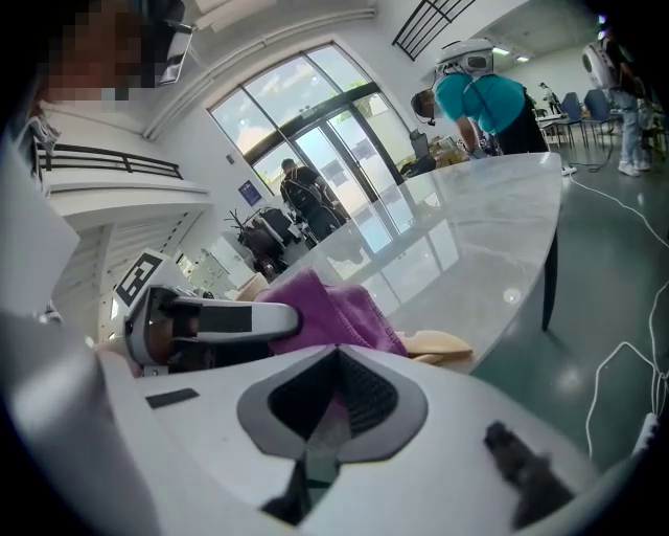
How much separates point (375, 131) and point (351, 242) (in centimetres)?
409.1

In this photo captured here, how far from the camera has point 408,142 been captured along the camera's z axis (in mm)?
3114

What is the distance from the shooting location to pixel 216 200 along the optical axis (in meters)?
2.663

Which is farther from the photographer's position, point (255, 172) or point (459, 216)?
point (255, 172)

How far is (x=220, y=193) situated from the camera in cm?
263.2

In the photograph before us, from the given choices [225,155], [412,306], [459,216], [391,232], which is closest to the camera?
[412,306]

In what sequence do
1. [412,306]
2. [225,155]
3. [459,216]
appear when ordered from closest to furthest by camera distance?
[412,306] → [459,216] → [225,155]

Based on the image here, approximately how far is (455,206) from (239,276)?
131.33 inches

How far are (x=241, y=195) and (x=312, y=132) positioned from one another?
6.693 feet

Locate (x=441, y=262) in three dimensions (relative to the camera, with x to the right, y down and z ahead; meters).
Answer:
(0.144, -0.008, 0.197)

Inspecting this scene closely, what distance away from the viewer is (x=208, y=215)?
271.2 cm

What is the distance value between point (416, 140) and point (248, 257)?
405.4 cm

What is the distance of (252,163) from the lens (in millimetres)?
2785

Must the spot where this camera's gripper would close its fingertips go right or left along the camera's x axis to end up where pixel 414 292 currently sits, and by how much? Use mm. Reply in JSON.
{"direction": "right", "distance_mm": 105}

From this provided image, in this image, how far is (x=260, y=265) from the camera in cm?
292.2

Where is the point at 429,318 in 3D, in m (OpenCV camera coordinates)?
(0.096, 0.053, 0.149)

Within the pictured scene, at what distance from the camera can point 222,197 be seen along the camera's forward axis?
8.746 ft

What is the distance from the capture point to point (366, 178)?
3.291 m

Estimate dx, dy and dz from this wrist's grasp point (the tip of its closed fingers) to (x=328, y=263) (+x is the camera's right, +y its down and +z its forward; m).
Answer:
(-0.019, -0.067, 0.348)

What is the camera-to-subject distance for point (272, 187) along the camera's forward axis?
3.060 metres

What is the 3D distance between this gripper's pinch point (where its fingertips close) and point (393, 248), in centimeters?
24.8

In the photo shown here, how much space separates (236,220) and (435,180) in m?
2.855

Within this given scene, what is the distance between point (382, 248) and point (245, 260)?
3.079m

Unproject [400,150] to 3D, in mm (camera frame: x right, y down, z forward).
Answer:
(1531, -2857, 3162)

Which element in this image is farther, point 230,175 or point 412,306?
point 230,175
